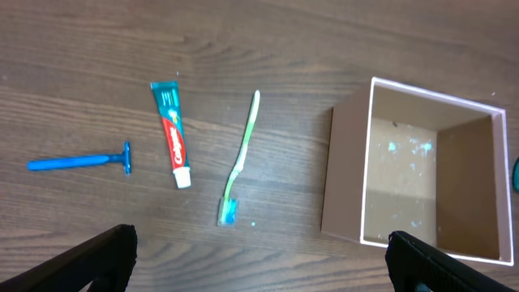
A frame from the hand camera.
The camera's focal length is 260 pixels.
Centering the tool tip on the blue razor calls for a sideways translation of 20 centimetres to the left.
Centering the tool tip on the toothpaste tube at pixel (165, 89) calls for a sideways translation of 13 centimetres to the left.
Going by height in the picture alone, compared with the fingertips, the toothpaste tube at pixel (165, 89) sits higher.
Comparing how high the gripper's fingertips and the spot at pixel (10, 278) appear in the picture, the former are higher.
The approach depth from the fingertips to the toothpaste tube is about 28 centimetres.
